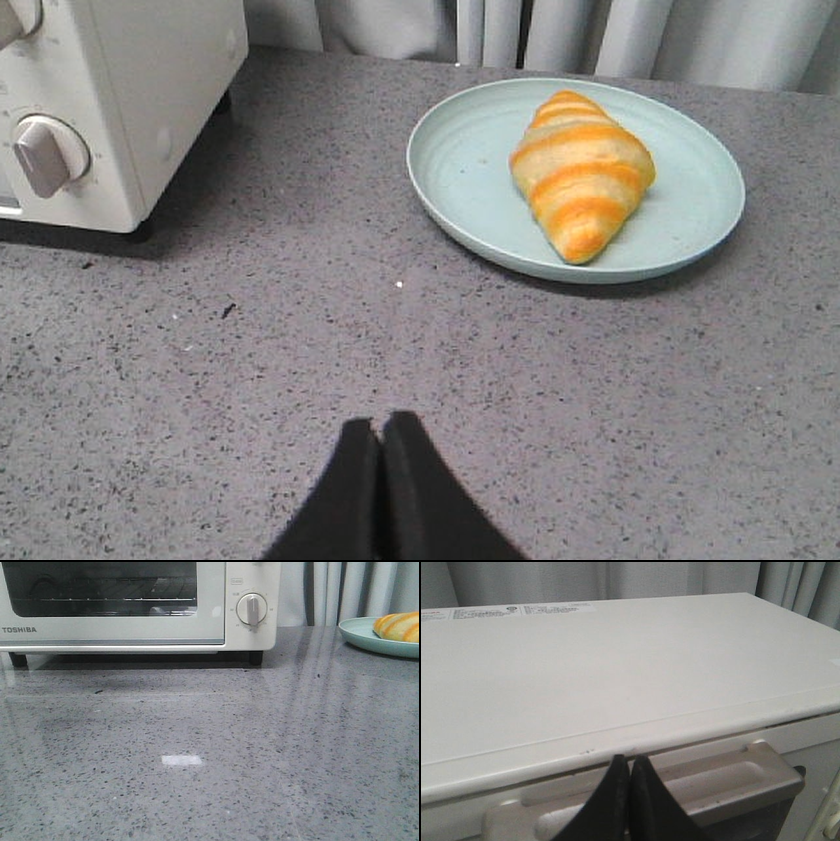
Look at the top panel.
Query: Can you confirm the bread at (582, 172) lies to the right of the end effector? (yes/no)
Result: Yes.
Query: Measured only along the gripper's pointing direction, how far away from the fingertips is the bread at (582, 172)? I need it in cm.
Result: About 30.3 centimeters.
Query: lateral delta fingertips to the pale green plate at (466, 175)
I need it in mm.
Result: 59 millimeters to the right.
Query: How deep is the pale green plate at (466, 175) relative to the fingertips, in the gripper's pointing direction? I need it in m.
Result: About 0.364 meters.
